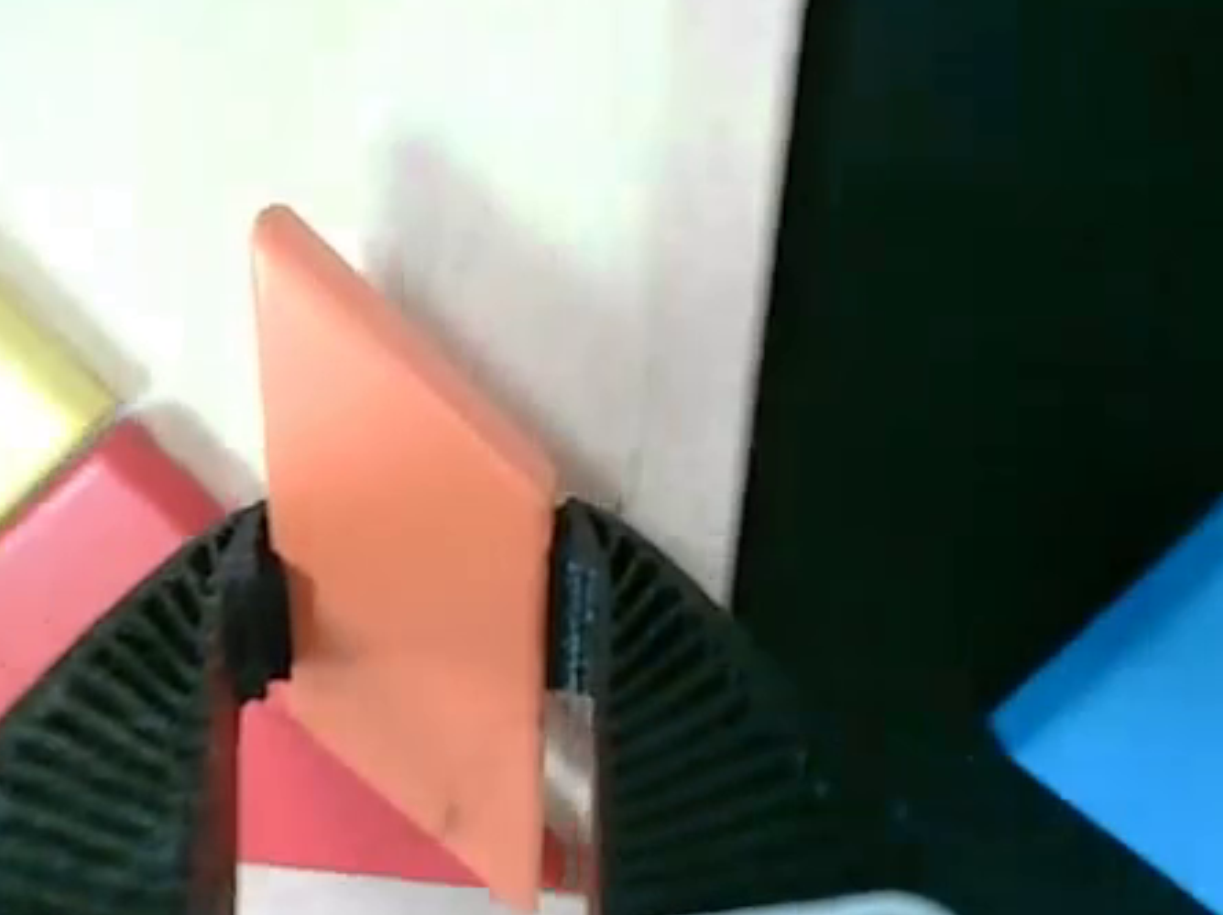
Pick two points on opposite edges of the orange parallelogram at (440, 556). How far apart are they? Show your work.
Real size ≈ 2.7 cm
Edge pixels: (285, 565), (548, 550)
Size in the image = √((548 - 285)² + (565 - 550)²) = 263 px
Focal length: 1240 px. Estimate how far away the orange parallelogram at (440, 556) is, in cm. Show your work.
Depth = focal length × real size / size in the image = 1240 × 2.7 / 263 = 12.7 cm
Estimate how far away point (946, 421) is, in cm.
12.8
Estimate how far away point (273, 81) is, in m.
0.123
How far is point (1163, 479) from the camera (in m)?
0.128
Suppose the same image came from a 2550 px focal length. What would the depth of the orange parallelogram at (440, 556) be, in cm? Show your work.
Depth = focal length × real size / size in the image = 2550 × 2.7 / 263 = 26.2 cm
